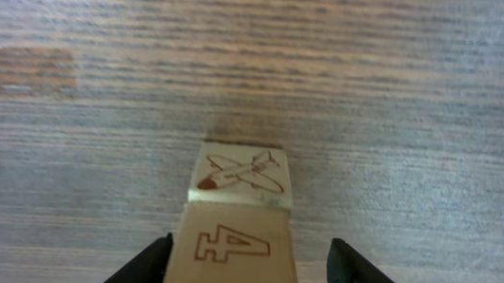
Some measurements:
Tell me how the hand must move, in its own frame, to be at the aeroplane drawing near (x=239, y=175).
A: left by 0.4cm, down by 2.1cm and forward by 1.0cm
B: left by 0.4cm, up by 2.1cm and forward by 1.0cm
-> B
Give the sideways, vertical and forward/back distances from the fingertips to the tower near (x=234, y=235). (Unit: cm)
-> left by 0.4cm, up by 1.7cm and back by 1.1cm
